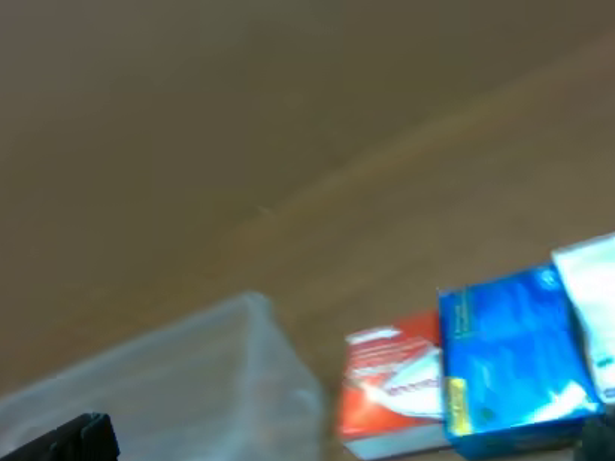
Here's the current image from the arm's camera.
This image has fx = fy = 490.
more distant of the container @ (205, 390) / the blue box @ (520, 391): the container
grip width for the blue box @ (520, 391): 75 millimeters
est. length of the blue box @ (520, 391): 107 millimeters
